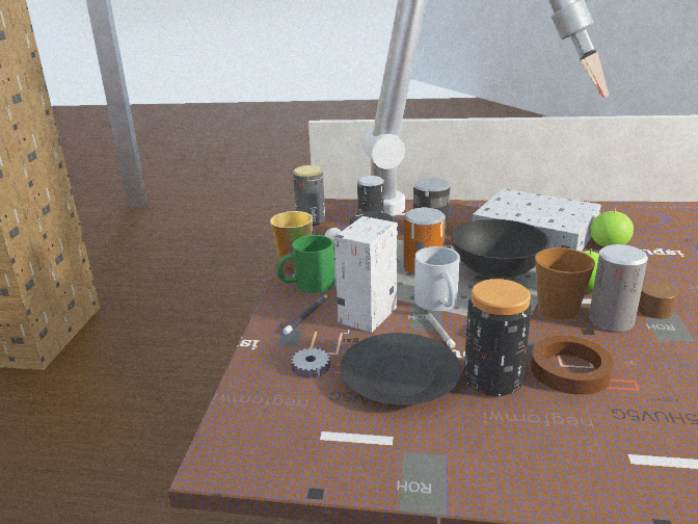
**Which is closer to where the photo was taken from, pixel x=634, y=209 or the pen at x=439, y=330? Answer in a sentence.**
The pen at x=439, y=330 is the nearer one.

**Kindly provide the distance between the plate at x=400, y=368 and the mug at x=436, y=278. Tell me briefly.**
18.8 cm or so.

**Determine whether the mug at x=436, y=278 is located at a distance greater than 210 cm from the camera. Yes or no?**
no

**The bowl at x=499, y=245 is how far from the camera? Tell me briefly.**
Roughly 124.6 cm from the viewpoint.

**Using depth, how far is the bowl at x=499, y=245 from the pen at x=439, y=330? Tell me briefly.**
~31.5 cm

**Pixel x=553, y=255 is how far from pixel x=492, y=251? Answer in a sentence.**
I'd say 18.6 cm.

